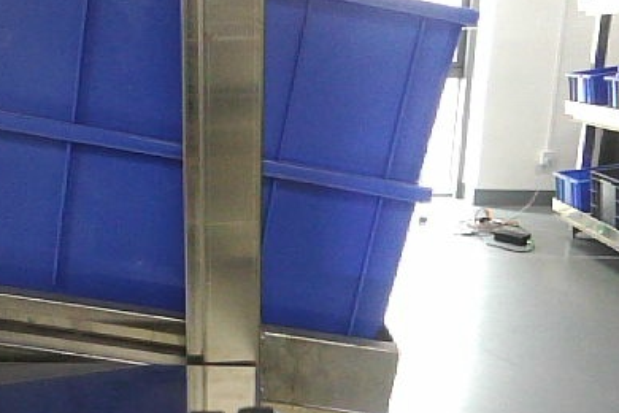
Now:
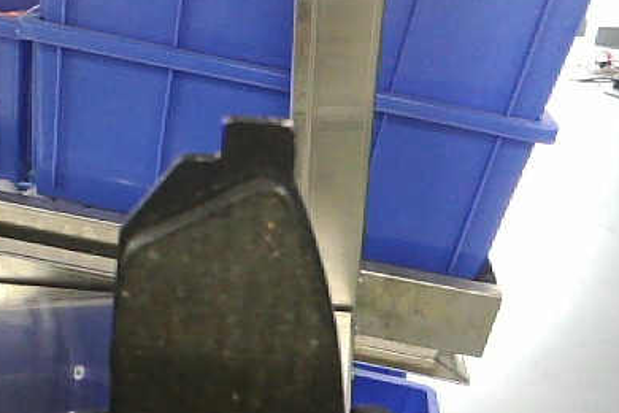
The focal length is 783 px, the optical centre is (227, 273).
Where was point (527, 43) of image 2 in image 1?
[396, 112]
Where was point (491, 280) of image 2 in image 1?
[388, 339]
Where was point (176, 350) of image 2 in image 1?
moved
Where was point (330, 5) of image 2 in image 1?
[215, 64]
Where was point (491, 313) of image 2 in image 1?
[391, 370]
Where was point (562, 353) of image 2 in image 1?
out of view
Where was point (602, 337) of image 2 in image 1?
out of view
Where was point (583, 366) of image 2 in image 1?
out of view
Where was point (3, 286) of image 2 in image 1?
out of view
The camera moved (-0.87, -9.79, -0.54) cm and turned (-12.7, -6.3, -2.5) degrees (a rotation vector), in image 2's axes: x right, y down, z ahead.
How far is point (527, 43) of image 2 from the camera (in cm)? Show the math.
In image 1: (396, 112)
Lens distortion: small
Corrected for the turn = (396, 112) rotated by (12.7, 6.3, 2.5) degrees = (517, -79)
Disparity in y = -79 - 43 = -122 px
Pixels from centre = -79 - 273 = -352 px
Depth = (focal length * move down - pixels from centre * move ahead) / disparity = (783 * (-9.79) - (-352) * (-0.54)) / (-122) = (-7665.57 - 190.08) / (-122) = -7855.65 / (-122) = 64.4 cm
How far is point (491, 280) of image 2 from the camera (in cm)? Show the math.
In image 1: (388, 339)
Lens distortion: small
Corrected for the turn = (388, 339) rotated by (12.7, 6.3, 2.5) degrees = (482, 173)
Disparity in y = 173 - 280 = -107 px
Pixels from centre = 173 - 273 = -100 px
Depth = (focal length * move down - pixels from centre * move ahead) / disparity = (783 * (-9.79) - (-100) * (-0.54)) / (-107) = (-7665.57 - 54) / (-107) = -7719.57 / (-107) = 72.1 cm
